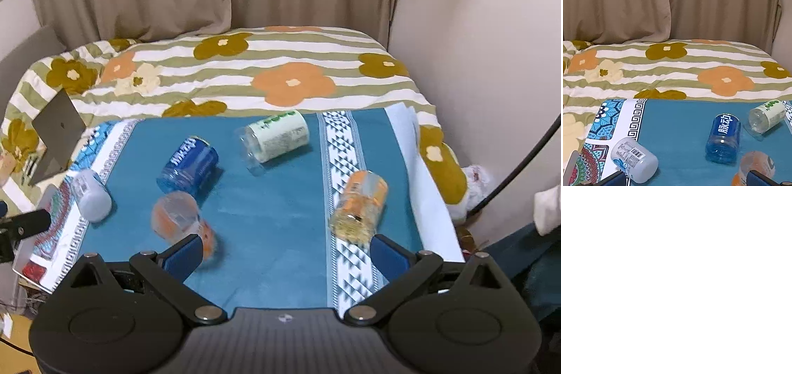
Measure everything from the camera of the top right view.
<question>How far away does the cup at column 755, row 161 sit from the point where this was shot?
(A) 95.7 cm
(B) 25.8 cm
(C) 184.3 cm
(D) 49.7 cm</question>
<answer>B</answer>
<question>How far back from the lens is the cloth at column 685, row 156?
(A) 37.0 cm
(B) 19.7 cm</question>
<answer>A</answer>
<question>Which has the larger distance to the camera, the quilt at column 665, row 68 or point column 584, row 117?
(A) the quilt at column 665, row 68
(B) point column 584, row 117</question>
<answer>A</answer>
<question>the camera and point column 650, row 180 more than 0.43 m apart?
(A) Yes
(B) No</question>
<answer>B</answer>
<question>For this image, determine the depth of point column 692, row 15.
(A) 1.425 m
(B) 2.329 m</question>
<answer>A</answer>
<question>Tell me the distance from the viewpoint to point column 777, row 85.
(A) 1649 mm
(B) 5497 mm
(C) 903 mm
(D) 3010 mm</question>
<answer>C</answer>
